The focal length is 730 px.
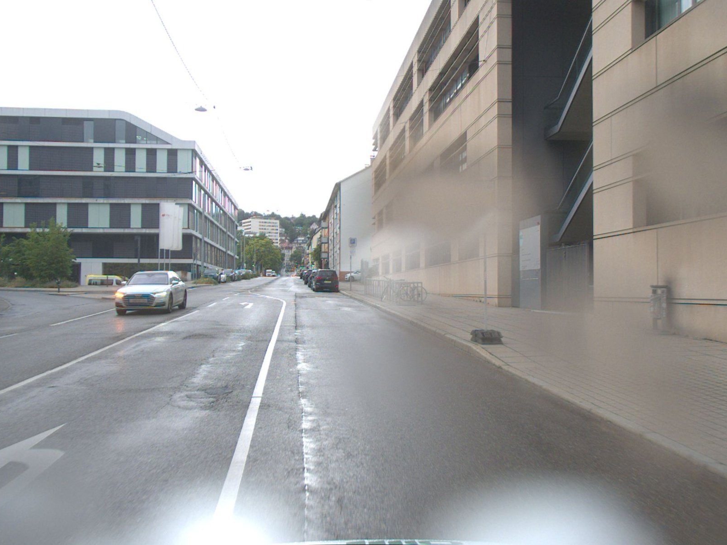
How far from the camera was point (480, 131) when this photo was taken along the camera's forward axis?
32737 mm

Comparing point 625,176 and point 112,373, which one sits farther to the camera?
point 625,176

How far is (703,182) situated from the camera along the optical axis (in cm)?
1588

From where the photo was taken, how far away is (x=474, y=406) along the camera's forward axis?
8.43 metres

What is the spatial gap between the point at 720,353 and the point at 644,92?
7426 mm

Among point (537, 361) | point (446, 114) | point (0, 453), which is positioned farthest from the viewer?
point (446, 114)

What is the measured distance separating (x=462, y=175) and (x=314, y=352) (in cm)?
2441

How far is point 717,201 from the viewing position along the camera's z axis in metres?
15.4

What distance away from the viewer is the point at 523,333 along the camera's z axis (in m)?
16.0

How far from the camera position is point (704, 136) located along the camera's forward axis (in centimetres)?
1573

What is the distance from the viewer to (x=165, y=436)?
6819mm

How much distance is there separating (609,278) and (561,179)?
44.9 feet

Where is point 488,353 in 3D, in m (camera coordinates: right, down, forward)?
(2.23, 1.37, 13.10)

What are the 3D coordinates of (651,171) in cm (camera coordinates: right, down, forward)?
(667, -222, 1697)

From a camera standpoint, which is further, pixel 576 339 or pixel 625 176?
pixel 625 176

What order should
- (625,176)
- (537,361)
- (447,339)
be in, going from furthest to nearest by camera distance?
(625,176) > (447,339) > (537,361)

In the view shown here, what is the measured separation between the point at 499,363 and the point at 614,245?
27.6 ft

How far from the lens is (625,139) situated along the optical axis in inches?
720

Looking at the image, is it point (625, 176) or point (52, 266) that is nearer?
point (625, 176)

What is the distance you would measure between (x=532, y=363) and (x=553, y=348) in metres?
1.62

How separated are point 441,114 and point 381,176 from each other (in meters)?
30.7

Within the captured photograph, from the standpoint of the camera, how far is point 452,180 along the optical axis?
38.5 m

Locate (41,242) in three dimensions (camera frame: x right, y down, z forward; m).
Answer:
(-29.45, -2.58, 67.24)
